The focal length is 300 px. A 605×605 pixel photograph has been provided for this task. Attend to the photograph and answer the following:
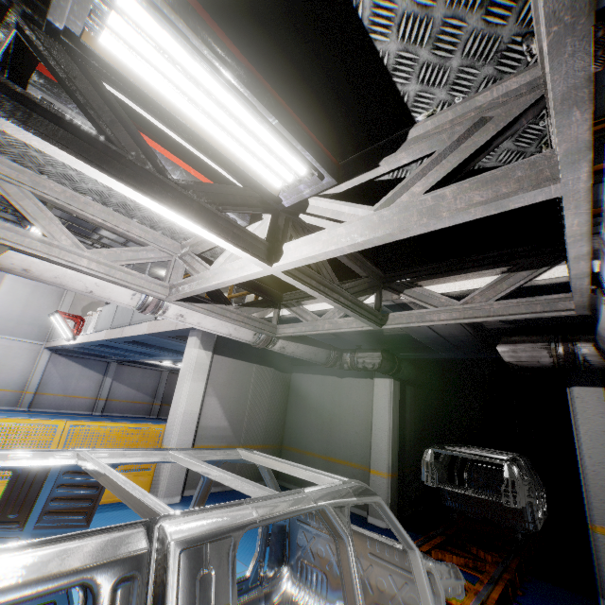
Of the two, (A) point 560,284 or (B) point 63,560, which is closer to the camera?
(B) point 63,560

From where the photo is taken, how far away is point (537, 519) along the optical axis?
6.18 m

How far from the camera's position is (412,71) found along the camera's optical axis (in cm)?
175

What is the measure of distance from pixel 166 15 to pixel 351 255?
108 inches

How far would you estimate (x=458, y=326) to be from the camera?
15.8 ft

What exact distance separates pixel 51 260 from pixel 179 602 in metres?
3.33

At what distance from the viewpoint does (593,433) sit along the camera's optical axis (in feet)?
16.9

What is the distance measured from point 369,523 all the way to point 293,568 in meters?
4.39

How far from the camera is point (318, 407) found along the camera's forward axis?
9.07 m

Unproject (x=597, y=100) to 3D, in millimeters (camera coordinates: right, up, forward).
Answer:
(6290, 4298, 6441)

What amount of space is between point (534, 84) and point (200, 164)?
2.39 meters

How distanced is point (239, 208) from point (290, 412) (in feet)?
27.7

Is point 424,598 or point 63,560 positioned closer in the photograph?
point 63,560

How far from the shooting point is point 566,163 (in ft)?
4.14

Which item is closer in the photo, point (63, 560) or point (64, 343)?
point (63, 560)

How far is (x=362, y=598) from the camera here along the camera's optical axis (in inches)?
64.7

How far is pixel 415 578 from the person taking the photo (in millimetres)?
2250

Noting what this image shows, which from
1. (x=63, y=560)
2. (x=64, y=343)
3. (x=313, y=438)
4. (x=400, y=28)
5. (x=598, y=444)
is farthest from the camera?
(x=64, y=343)

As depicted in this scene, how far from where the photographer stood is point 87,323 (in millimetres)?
14461

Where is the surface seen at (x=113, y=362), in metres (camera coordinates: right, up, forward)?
(-13.85, -4.41, 22.22)

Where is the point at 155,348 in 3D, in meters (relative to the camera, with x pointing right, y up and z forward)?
(-6.23, -1.94, 12.82)

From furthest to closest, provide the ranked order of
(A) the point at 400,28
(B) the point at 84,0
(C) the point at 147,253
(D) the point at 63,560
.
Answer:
1. (C) the point at 147,253
2. (A) the point at 400,28
3. (B) the point at 84,0
4. (D) the point at 63,560

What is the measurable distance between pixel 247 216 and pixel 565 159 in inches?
87.8
